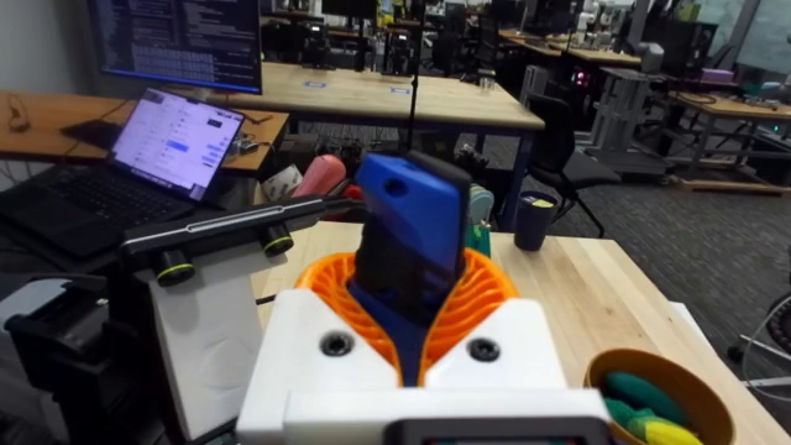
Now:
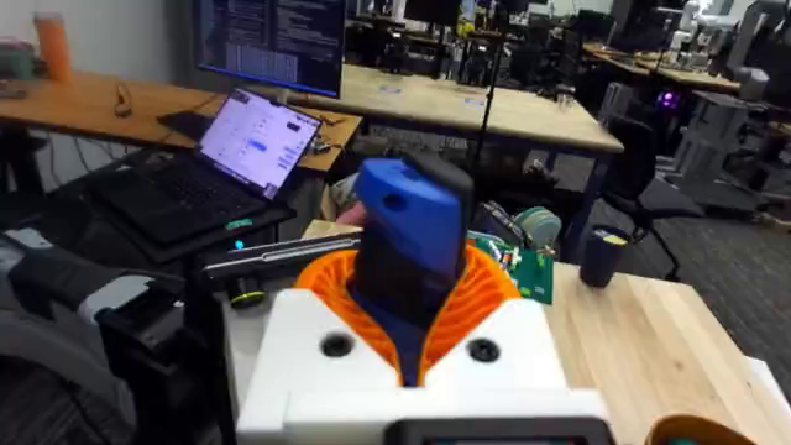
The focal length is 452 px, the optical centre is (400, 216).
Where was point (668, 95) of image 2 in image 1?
[580, 75]
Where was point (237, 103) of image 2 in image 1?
[151, 103]
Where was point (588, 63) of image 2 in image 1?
[505, 49]
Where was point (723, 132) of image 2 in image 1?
[631, 105]
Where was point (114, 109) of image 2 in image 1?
[8, 124]
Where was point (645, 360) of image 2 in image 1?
[580, 310]
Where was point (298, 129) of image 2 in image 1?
[220, 125]
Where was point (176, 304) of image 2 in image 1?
[99, 302]
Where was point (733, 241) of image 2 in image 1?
[649, 203]
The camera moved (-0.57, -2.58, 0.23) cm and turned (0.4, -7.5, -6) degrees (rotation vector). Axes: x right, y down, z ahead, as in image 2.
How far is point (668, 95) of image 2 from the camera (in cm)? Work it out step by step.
Match in image 1: (580, 75)
Lens distortion: small
Corrected for the turn = (580, 75) rotated by (-0.4, 7.5, 6) degrees = (667, 93)
Parallax in y = 93 - 95 = -2 px, too small to triangulate
Depth ~ 372.7 cm
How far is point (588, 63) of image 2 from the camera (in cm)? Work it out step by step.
Match in image 1: (505, 49)
Lens distortion: small
Corrected for the turn = (505, 49) rotated by (-0.4, 7.5, 6) degrees = (587, 61)
Parallax in y = 61 - 63 = -2 px, too small to triangulate
Depth ~ 425.5 cm
